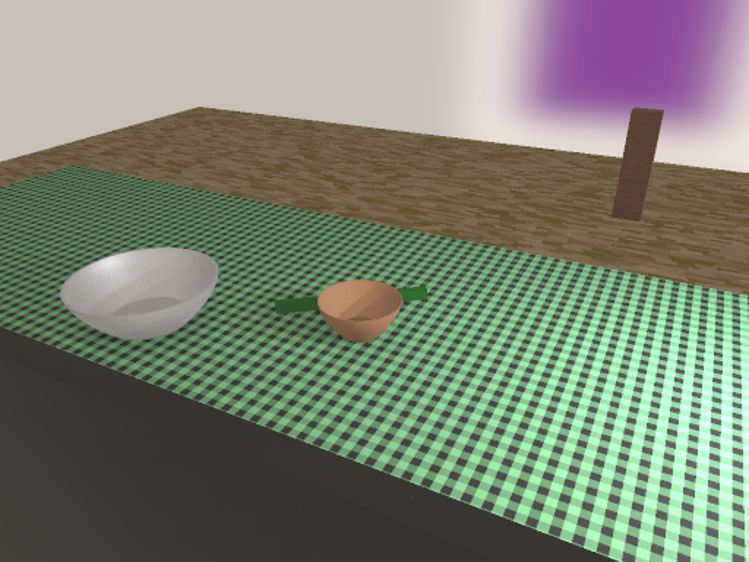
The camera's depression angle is 28°.
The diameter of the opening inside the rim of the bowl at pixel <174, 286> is 21.9 cm.
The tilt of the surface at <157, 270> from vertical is 36°.
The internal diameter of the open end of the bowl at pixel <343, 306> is 12.2 cm.
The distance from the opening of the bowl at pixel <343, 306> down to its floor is 5.1 cm.
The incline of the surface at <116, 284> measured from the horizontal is 51°.
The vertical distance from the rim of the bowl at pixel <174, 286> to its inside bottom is 6.7 cm.
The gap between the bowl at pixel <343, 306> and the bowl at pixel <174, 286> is 15.8 cm.
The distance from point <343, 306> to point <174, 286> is 29.3 cm.
